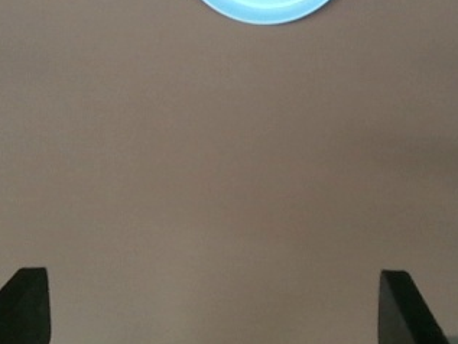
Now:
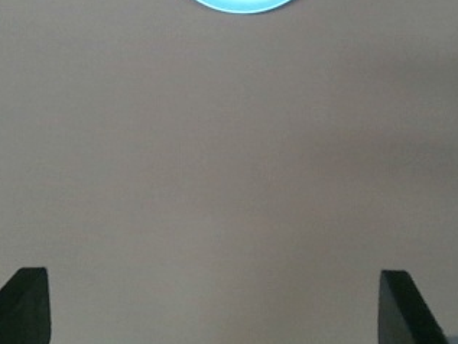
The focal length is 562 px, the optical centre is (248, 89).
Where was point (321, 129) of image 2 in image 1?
[328, 150]
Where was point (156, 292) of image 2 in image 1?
[145, 293]
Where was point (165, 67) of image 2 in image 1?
[172, 69]
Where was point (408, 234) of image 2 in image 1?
[408, 269]
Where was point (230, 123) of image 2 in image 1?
[234, 134]
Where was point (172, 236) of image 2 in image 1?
[166, 240]
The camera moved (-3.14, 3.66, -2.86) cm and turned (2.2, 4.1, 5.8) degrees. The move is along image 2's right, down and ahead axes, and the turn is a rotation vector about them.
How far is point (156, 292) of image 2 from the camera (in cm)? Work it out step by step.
Same point in image 1: (145, 293)
Lens distortion: small
With the camera's turn undone = (145, 293) rotated by (-2.2, -4.1, -5.8) degrees = (124, 333)
Disparity in y = 333 - 292 = 41 px
Pixels from centre = 333 - 89 = 244 px
Depth = (focal length * move down - pixels from centre * move ahead) / disparity = (562 * 3.66 - 244 * (-2.86)) / 41 = (2056.92 - (-697.84)) / 41 = 2754.76 / 41 = 67.2 cm
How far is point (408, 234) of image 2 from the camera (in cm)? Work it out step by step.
Same point in image 1: (408, 269)
Lens distortion: small
With the camera's turn undone = (408, 269) rotated by (-2.2, -4.1, -5.8) degrees = (385, 274)
Disparity in y = 274 - 234 = 40 px
Pixels from centre = 274 - 89 = 185 px
Depth = (focal length * move down - pixels from centre * move ahead) / disparity = (562 * 3.66 - 185 * (-2.86)) / 40 = (2056.92 - (-529.1)) / 40 = 2586.02 / 40 = 64.7 cm
